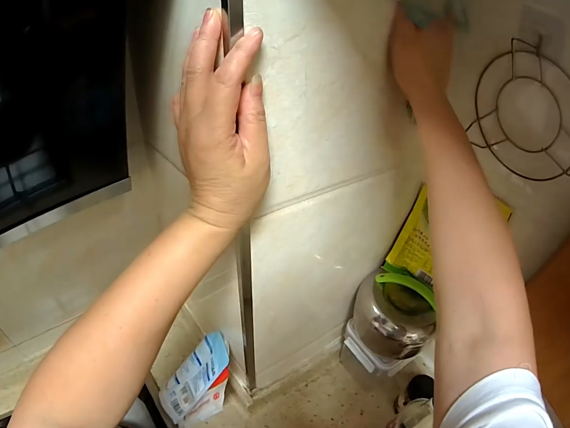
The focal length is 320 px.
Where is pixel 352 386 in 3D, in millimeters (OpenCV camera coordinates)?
(136, 322, 532)

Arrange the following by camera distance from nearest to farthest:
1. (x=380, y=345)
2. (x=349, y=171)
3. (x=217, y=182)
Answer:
(x=217, y=182) < (x=349, y=171) < (x=380, y=345)

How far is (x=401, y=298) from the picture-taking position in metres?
0.442

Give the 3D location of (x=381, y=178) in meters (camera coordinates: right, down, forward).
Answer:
(0.119, -0.045, 0.381)

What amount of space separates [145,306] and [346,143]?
0.233 meters

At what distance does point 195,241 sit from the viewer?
21.6 centimetres

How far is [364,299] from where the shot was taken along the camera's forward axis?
44.9cm

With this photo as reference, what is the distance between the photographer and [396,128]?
341 millimetres

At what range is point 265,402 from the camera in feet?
1.629

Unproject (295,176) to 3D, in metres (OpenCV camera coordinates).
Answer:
(0.009, -0.034, 0.286)

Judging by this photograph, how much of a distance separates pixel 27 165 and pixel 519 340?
37.84 inches

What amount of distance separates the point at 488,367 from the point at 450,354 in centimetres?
3.5

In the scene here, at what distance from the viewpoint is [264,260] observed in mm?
318

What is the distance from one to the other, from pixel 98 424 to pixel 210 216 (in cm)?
17.6

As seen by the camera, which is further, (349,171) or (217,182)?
(349,171)

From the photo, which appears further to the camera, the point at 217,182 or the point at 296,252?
the point at 296,252

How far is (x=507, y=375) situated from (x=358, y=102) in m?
0.259

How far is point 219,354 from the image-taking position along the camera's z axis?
1.460 feet

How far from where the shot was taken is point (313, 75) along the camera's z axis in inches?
9.50

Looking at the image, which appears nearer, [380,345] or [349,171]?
[349,171]

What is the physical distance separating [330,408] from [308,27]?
22.45 inches

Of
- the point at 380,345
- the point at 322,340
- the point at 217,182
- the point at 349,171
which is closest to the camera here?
the point at 217,182

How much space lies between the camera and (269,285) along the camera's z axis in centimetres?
34.8
